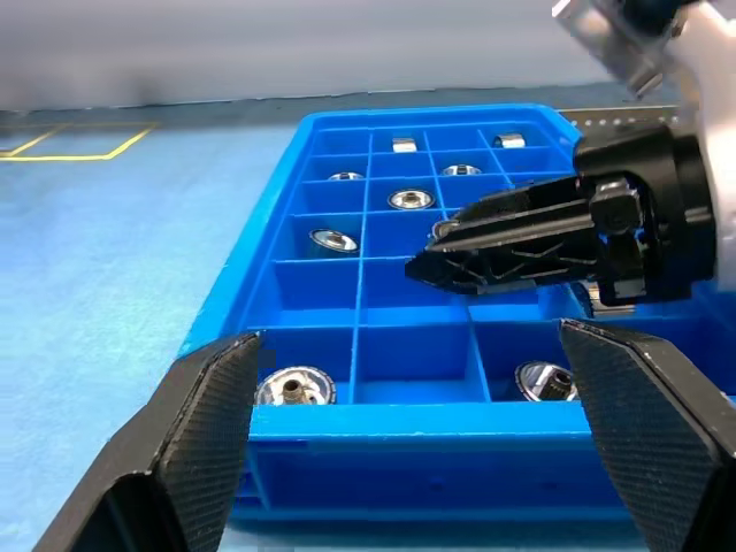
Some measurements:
Q: I'd like the distance from the camera to pixel (407, 392).
[a] 103 millimetres
[b] 207 millimetres
[c] 416 millimetres
A: [b] 207 millimetres
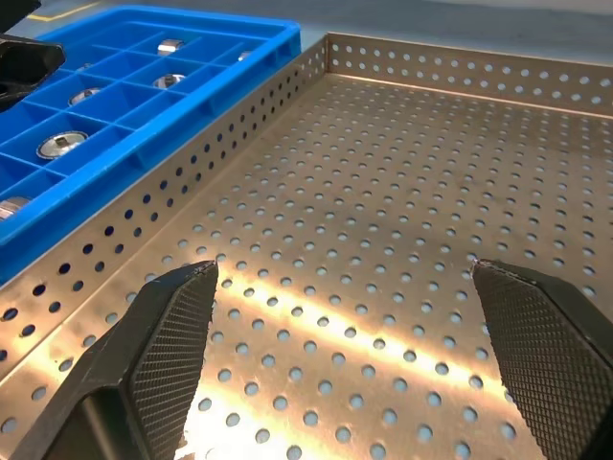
Q: I'd like the distance from the camera to pixel (182, 423).
[a] 77 millimetres
[b] 117 millimetres
[c] 50 millimetres
A: [a] 77 millimetres
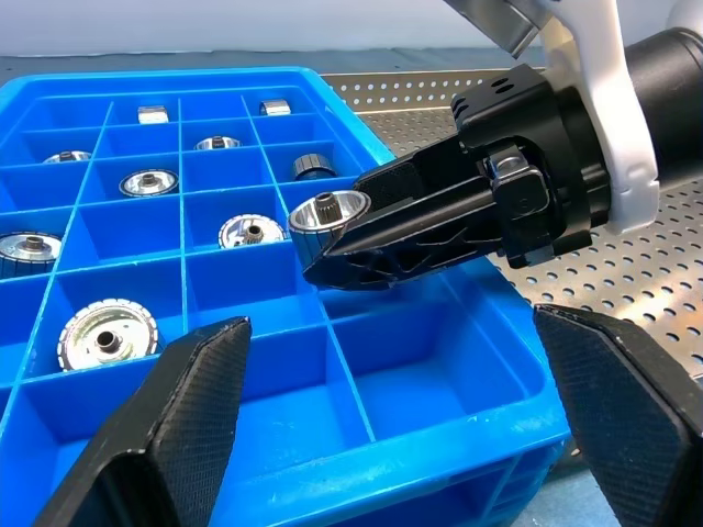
Q: I'd like the distance from the camera to pixel (469, 511).
[a] 86 millimetres
[b] 145 millimetres
[c] 52 millimetres
A: [b] 145 millimetres
